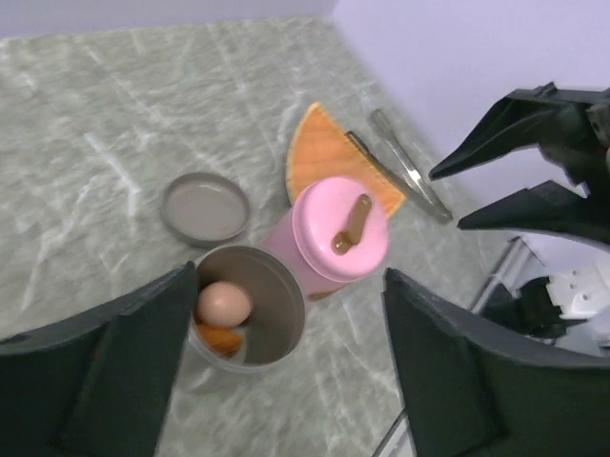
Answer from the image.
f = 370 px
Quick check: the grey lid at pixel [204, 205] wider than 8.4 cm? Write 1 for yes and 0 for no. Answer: 1
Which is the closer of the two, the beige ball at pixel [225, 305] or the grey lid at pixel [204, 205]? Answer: beige ball
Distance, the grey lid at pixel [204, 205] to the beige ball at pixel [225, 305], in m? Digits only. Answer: 0.171
